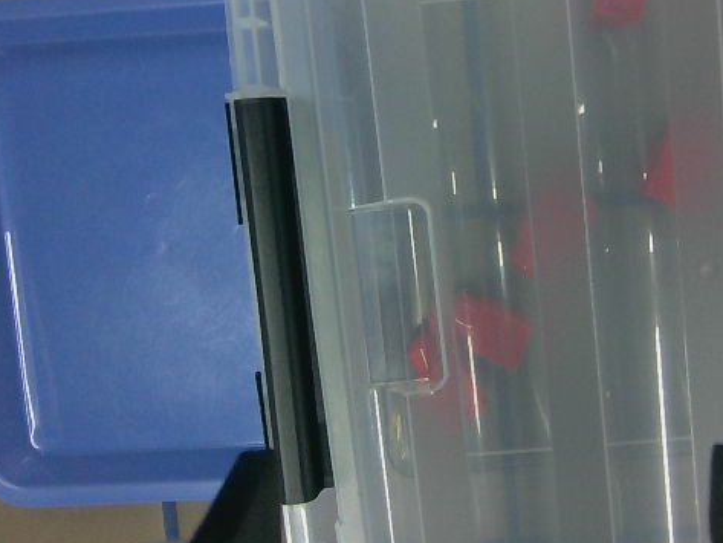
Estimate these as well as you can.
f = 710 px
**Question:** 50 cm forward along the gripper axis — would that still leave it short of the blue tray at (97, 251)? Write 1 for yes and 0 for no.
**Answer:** 0

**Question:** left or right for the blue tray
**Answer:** left

